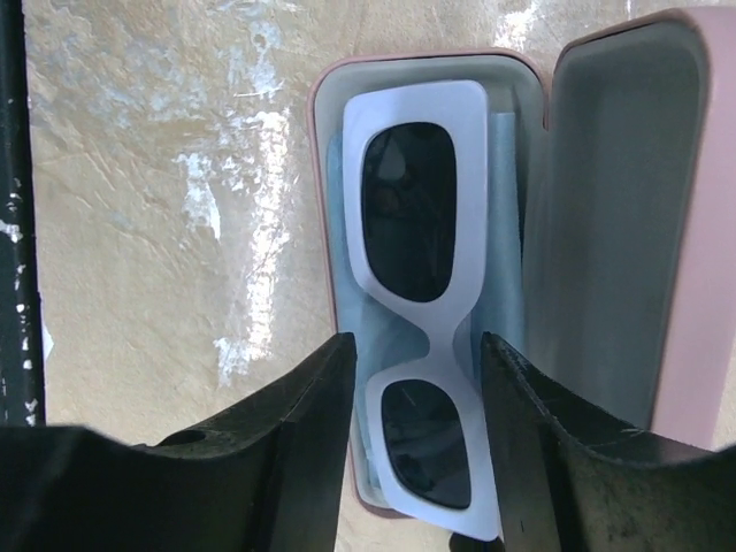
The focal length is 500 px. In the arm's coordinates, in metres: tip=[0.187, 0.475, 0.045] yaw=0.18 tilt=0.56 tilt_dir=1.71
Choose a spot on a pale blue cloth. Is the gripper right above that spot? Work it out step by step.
Pale blue cloth: pixel (392, 344)
Where the gripper would land: (414, 361)
Error right in the picture ≈ -0.007 m
Error up in the picture ≈ 0.003 m
Picture right, in the arm's axes = (cos(yaw), sin(yaw)) = (cos(0.18), sin(0.18)) = (0.984, 0.179)
Picture up, in the arm's axes = (-sin(yaw), cos(yaw)) = (-0.179, 0.984)
Move = error right * picture right + error up * picture up = -0.007 * (0.984, 0.179) + 0.003 * (-0.179, 0.984) = (-0.007, 0.002) m
New position = tip + move = (0.187, 0.475) + (-0.007, 0.002) = (0.180, 0.477) m
Length of the move = sqrt((-0.007)^2 + 0.002^2) = 0.007 m
Lined up (within 0.02 m)? 0.007 < 0.02, so yes
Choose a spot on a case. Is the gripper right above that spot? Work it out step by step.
Case: pixel (646, 132)
Where the gripper would land: (414, 361)
Error right in the picture ≈ 0.042 m
Error up in the picture ≈ 0.067 m
Picture right, in the arm's axes = (cos(yaw), sin(yaw)) = (cos(0.18), sin(0.18)) = (0.984, 0.179)
Picture up, in the arm's axes = (-sin(yaw), cos(yaw)) = (-0.179, 0.984)
Move = error right * picture right + error up * picture up = 0.042 * (0.984, 0.179) + 0.067 * (-0.179, 0.984) = (0.029, 0.073) m
New position = tip + move = (0.187, 0.475) + (0.029, 0.073) = (0.216, 0.548) m
Length of the move = sqrt(0.029^2 + 0.073^2) = 0.079 m
Lined up (within 0.02 m)? 0.079 >= 0.02, so no
